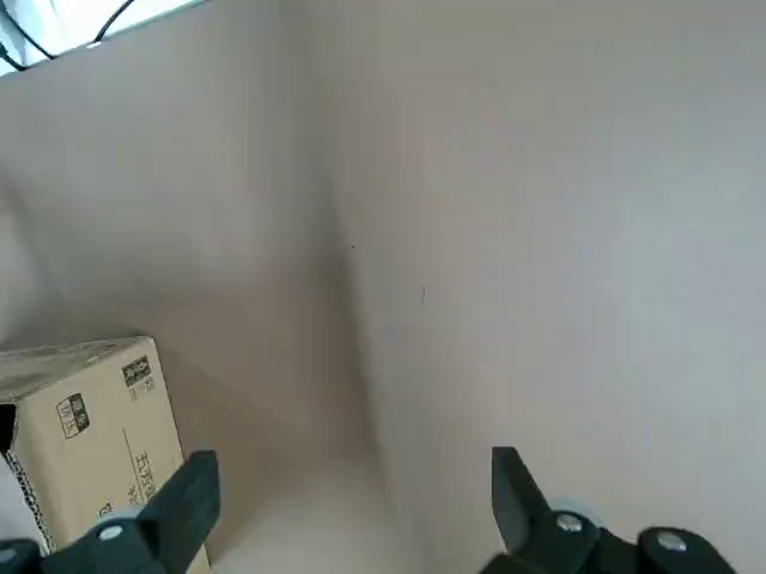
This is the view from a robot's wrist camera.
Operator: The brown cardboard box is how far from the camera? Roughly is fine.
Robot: roughly 452mm
